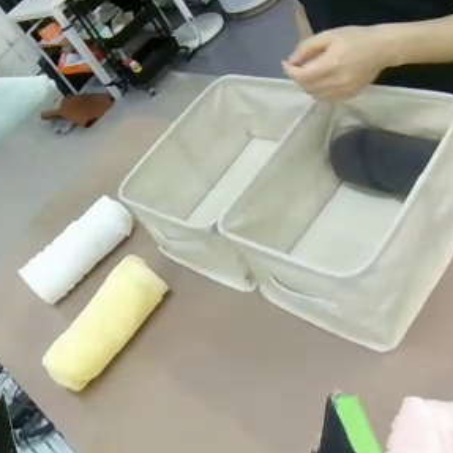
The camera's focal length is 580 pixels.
If a curtain were drawn across the photo starting from the left edge, would the pink towel at <433, 434> be hidden before the centre is? no
If air were blown at the yellow towel at <131, 292> from the outside inward toward the photo's middle, which way would the yellow towel at <131, 292> be pushed, right or left? right
